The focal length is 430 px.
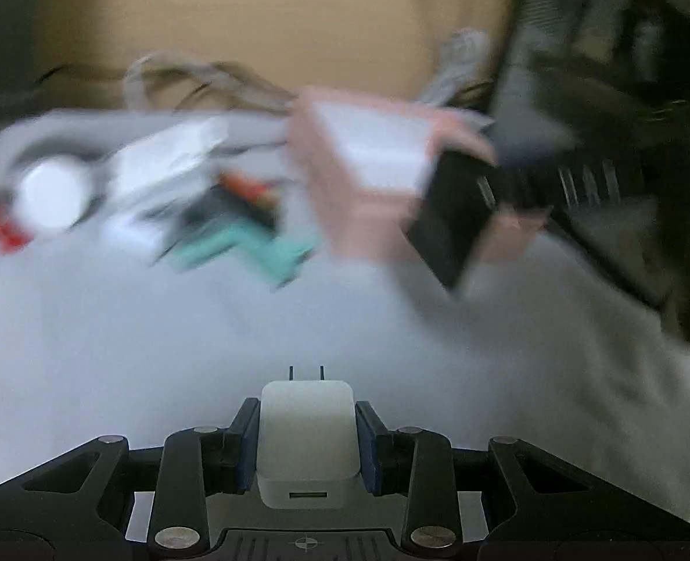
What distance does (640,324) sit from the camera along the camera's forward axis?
1.291ft

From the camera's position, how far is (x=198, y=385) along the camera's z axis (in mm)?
225

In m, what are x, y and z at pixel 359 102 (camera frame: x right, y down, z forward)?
(0.018, -0.194, 0.448)

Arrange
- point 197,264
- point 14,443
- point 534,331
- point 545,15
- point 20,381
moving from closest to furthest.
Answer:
1. point 14,443
2. point 20,381
3. point 197,264
4. point 534,331
5. point 545,15

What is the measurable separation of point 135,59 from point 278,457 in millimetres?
454

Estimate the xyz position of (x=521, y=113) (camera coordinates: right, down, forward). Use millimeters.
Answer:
(228, -215, 499)

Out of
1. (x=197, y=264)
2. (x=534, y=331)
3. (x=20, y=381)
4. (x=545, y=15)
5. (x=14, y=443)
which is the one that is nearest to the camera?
(x=14, y=443)

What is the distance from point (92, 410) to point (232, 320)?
10.7 centimetres

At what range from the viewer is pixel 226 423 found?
211mm

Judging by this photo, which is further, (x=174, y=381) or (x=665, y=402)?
(x=665, y=402)

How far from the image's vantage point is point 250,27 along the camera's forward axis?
428mm

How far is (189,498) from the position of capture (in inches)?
2.68

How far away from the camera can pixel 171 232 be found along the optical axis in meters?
0.281

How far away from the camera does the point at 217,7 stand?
39.6cm

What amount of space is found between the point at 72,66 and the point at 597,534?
52.7cm

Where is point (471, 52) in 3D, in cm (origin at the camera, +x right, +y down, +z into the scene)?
(16.7, -29.6, 49.3)

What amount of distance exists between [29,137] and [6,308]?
0.145 meters

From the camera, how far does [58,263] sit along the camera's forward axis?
26.1 cm

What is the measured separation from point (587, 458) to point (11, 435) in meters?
0.351

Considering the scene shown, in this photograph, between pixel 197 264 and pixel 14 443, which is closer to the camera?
pixel 14 443

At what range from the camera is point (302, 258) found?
0.339 meters

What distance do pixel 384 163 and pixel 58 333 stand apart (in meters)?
0.392

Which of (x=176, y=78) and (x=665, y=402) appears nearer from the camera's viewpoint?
(x=665, y=402)
